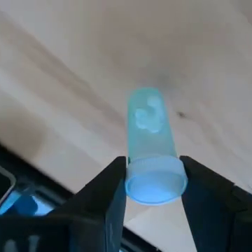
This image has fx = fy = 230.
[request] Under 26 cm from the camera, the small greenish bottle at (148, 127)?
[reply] yes
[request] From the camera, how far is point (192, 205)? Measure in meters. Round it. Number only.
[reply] 0.09
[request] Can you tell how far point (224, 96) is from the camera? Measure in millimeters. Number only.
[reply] 146
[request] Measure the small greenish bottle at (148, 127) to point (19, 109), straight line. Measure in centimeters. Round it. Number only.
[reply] 11
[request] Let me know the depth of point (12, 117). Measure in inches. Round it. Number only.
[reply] 7
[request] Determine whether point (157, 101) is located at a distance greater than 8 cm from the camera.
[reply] yes
